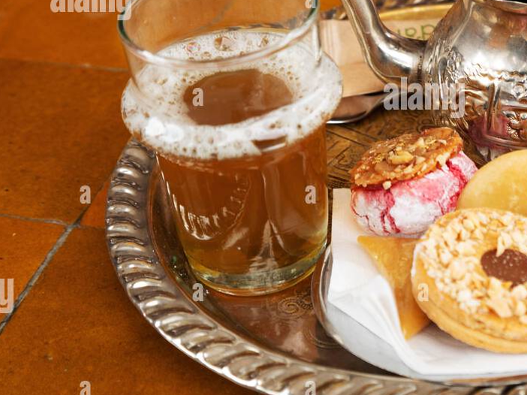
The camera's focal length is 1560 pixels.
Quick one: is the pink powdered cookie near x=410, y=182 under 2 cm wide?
No
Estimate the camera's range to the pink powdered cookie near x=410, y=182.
61.1 cm.
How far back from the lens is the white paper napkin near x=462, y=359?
Around 56.5 cm.
